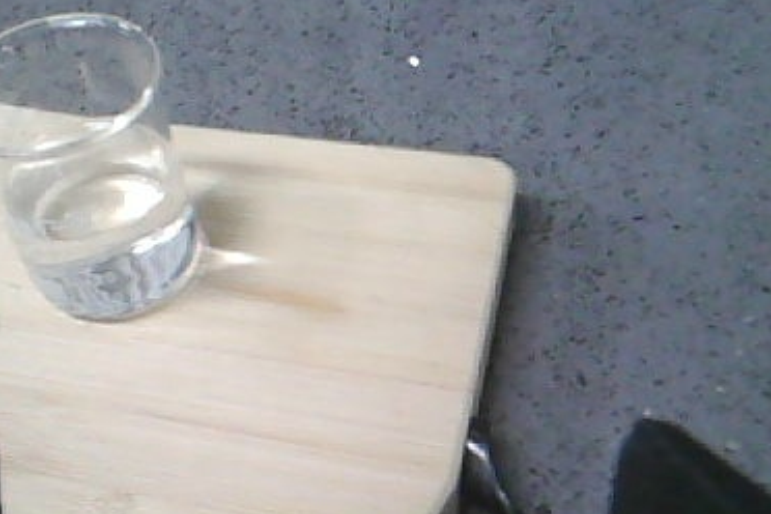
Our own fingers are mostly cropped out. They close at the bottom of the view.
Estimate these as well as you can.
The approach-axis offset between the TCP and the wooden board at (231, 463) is 0.091 metres.
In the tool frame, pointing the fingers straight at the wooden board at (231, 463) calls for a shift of 0.018 metres left and 0.056 metres down.
